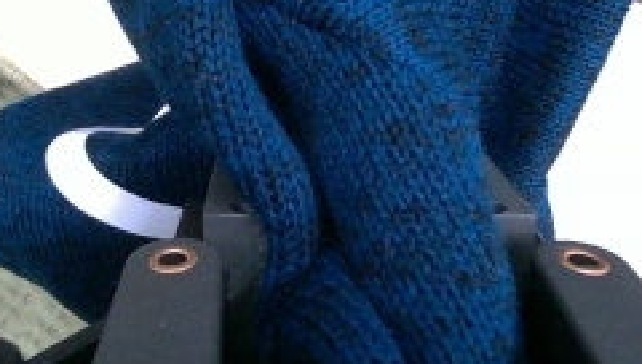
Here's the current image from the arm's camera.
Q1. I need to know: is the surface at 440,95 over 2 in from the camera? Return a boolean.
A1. True

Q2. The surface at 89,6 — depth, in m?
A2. 0.393 m.

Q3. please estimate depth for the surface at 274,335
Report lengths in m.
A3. 0.081 m.

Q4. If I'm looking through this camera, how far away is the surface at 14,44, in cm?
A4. 38.3 cm.

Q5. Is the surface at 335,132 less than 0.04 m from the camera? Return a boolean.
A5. False

